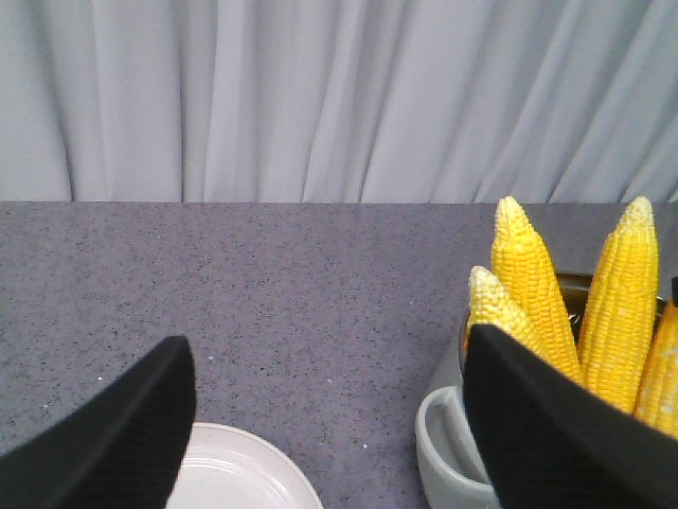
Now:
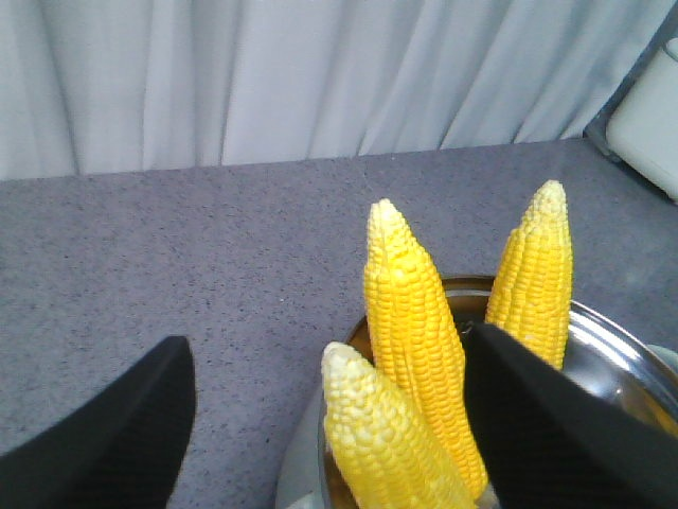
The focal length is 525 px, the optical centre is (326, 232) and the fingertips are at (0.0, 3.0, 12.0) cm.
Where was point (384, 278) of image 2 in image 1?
[507, 249]
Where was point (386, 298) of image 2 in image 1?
[508, 264]
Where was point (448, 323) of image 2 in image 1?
[555, 288]
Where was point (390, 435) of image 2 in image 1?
[514, 326]
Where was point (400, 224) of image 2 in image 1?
[520, 212]
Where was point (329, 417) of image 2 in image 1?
[473, 315]
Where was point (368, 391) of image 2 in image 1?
[500, 296]
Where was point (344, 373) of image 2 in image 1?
[485, 281]
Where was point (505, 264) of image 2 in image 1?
[603, 258]
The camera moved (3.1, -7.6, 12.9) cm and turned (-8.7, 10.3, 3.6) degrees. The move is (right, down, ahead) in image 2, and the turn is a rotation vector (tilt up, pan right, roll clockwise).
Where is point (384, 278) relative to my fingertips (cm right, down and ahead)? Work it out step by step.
In image 1: (507, 249)
Lens distortion: small
Corrected for the turn = (507, 249) rotated by (8.7, -10.3, -3.6) degrees = (406, 162)
Disparity in y = 162 - 278 = -116 px
Pixels from centre = 162 - 232 = -70 px
Depth = (focal length * move down - pixels from centre * move ahead) / disparity = (525 * (-7.6) - (-70) * 12.9) / (-116) = (-3990 - (-903)) / (-116) = -3087 / (-116) = 26.6 cm
Right of the camera = (x - centre x) * depth / focal length = (384 - 326) * 26.6 / 525 = 2.9 cm
Down from the camera = (y - centre y) * depth / focal length = (278 - 232) * 26.6 / 525 = 2.3 cm
Offset = (right, down, depth) - fingertips = (2.9, 2.3, 26.6) - (0.0, 3.0, 12.0) = (2.9, -0.7, 14.6) cm
Is that point where the fingertips would close? no
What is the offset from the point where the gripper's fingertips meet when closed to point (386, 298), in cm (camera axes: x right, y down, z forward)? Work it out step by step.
In image 1: (508, 264)
Lens distortion: small
Corrected for the turn = (508, 264) rotated by (8.7, -10.3, -3.6) degrees = (407, 176)
Disparity in y = 176 - 298 = -122 px
Pixels from centre = 176 - 232 = -56 px
Depth = (focal length * move down - pixels from centre * move ahead) / disparity = (525 * (-7.6) - (-56) * 12.9) / (-122) = (-3990 - (-722.4)) / (-122) = -3267.6 / (-122) = 26.8 cm
Right of the camera = (x - centre x) * depth / focal length = (386 - 326) * 26.8 / 525 = 3.1 cm
Down from the camera = (y - centre y) * depth / focal length = (298 - 232) * 26.8 / 525 = 3.4 cm
Offset = (right, down, depth) - fingertips = (3.1, 3.4, 26.8) - (0.0, 3.0, 12.0) = (3.1, 0.4, 14.8) cm
Is that point where the fingertips would close? no
